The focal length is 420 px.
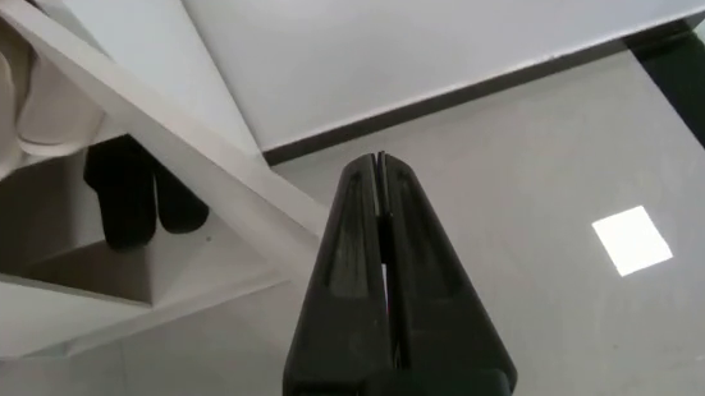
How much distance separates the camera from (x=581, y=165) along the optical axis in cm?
105.8

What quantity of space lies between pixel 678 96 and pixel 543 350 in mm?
768

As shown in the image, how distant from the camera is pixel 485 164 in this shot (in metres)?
1.07

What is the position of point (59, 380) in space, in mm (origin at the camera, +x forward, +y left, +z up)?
(979, 693, -432)

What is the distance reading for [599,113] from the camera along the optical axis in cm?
109.2

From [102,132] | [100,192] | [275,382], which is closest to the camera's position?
[102,132]

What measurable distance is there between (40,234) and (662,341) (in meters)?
1.26

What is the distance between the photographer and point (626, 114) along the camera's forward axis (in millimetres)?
1089

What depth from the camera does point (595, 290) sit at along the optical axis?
96.7cm

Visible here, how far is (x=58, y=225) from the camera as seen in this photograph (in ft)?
2.25

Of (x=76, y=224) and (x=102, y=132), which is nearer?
(x=102, y=132)

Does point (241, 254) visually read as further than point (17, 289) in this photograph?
Yes

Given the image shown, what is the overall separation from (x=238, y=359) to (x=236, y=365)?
1.5 cm

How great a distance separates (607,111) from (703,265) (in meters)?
0.43

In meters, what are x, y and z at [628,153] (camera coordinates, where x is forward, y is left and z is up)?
(1.059, -0.700, 0.112)

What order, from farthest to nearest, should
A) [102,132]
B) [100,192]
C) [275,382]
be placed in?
[275,382], [100,192], [102,132]

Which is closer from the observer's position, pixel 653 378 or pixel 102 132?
pixel 102 132

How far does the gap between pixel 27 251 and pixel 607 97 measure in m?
1.33

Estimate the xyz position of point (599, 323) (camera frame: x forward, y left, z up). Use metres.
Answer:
(0.946, -0.555, -0.284)

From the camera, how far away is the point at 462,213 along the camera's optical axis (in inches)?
40.98

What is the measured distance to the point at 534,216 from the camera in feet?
3.37

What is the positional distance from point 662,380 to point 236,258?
95.3 centimetres

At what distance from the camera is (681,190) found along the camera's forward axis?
102.5 cm
